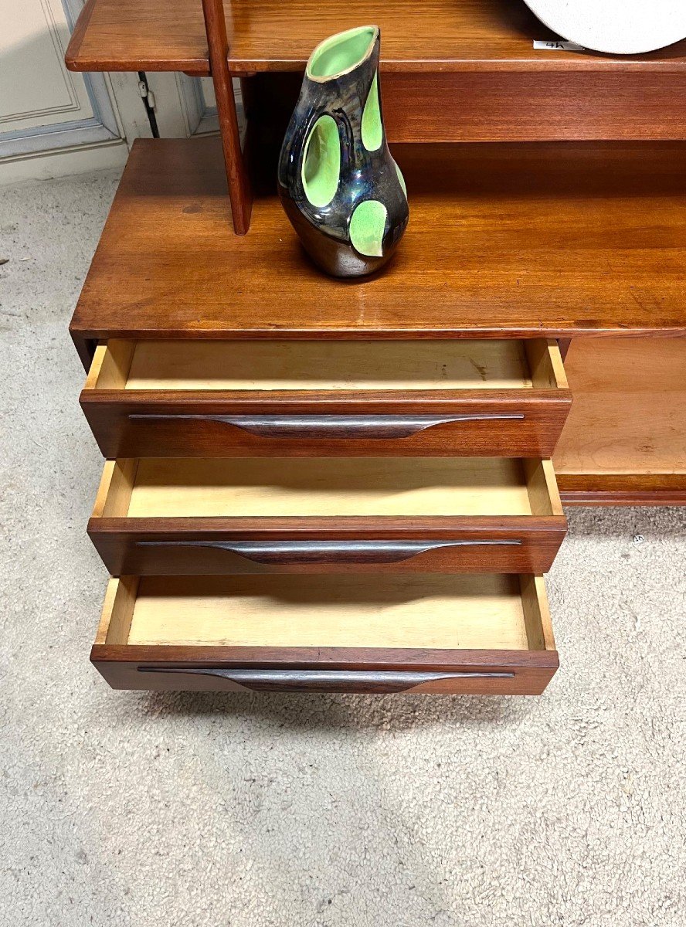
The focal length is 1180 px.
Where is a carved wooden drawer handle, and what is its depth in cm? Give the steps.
Location: (332, 423)
Edges: (129, 415), (521, 418)
Size in the image = √((521 − 129)² + (418 − 415)²) = 392 px
True size ≈ 37.6 cm
Depth = focal length × true size ÷ size in the image = 1180 × 37.6 ÷ 392 = 113.2 cm
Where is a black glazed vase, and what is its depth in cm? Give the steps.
Location: (343, 159)
Edges: (337, 33), (347, 276)
Size in the image = √((347 − 337)² + (276 − 33)²) = 243 px
True size ≈ 22.4 cm
Depth = focal length × true size ÷ size in the image = 1180 × 22.4 ÷ 243 = 108.8 cm
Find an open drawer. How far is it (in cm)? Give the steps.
Location: (325, 398)
Edges: (80, 398), (570, 398)
Size in the image = 570 − 80 = 490 px
True size ≈ 47.9 cm
Depth = focal length × true size ÷ size in the image = 1180 × 47.9 ÷ 490 = 115.4 cm
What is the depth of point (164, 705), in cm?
132.2
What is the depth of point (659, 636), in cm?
137.0
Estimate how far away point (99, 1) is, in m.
1.165
